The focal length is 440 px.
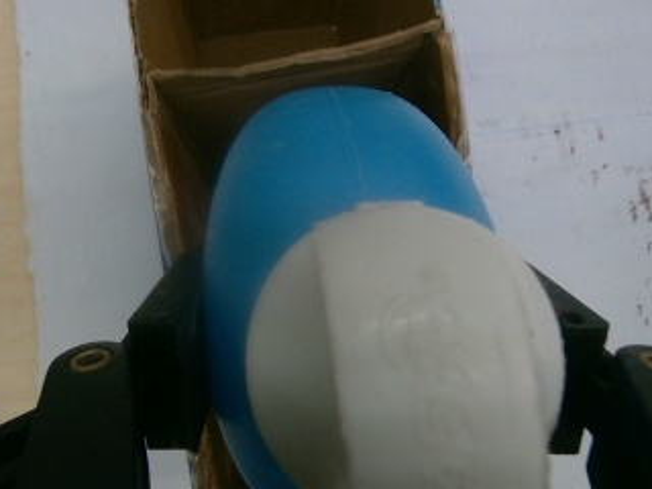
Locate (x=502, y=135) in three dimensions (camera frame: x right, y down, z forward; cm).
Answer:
(12.4, -7.7, 31.8)

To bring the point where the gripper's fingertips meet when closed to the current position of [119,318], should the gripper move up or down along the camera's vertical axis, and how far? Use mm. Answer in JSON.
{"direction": "down", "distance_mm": 43}

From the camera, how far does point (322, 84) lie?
15.8 centimetres

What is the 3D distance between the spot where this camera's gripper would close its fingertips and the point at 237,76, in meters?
0.073

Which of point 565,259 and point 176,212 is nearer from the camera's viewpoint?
point 176,212

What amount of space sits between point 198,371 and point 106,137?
0.269m

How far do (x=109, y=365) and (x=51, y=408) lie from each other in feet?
0.033

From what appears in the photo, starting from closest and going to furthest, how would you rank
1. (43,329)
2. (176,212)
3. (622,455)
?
1. (622,455)
2. (176,212)
3. (43,329)

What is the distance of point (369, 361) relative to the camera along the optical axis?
0.179 ft

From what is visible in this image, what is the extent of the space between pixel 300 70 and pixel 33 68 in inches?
10.03

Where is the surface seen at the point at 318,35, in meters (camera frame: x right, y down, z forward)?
(-0.005, -0.143, 0.302)

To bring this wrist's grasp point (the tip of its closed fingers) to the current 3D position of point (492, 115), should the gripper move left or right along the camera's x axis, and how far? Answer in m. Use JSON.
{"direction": "right", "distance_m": 0.113}

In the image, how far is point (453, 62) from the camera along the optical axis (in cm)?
14.4

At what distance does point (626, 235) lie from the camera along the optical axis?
12.68 inches

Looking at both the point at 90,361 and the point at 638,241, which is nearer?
the point at 90,361

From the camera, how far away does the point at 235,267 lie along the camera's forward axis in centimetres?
7.7

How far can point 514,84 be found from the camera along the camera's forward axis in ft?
1.053

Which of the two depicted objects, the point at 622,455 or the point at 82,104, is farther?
the point at 82,104

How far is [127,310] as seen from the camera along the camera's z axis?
0.960 feet

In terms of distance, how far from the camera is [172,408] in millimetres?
74

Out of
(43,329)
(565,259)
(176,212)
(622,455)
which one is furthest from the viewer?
(565,259)

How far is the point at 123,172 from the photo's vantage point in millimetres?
295

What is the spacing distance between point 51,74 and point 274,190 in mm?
303

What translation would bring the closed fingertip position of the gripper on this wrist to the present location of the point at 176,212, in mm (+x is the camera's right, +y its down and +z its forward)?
(-50, -17, 22)

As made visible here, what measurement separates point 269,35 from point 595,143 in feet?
0.793

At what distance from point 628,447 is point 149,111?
13.6 cm

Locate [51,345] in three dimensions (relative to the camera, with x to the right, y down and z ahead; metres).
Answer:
(-0.187, 0.069, 0.290)
